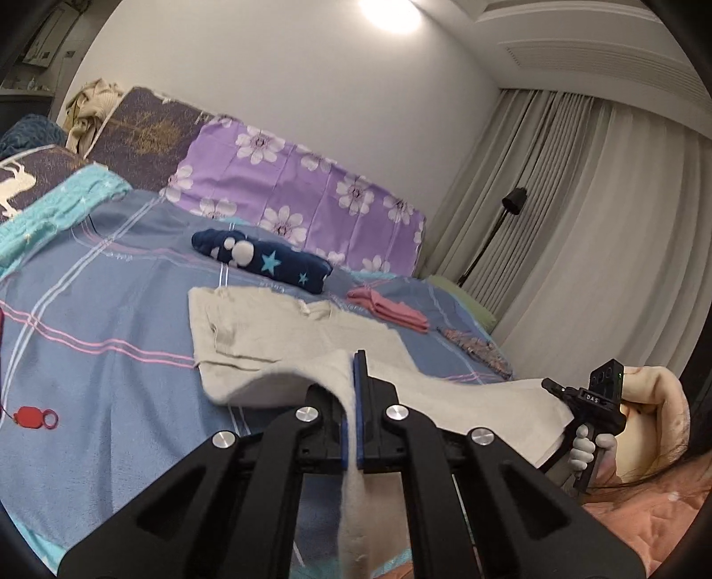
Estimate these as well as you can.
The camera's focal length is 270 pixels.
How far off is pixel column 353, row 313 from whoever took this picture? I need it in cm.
Somewhere near 71.0cm.
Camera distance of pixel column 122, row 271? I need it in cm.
Roughly 37.4cm.
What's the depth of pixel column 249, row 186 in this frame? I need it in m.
1.157m.
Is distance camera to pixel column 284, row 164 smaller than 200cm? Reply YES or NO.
YES
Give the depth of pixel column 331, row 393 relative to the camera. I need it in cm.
About 9.2cm.
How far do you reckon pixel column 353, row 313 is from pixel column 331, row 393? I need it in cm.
I'd say 61.9cm.
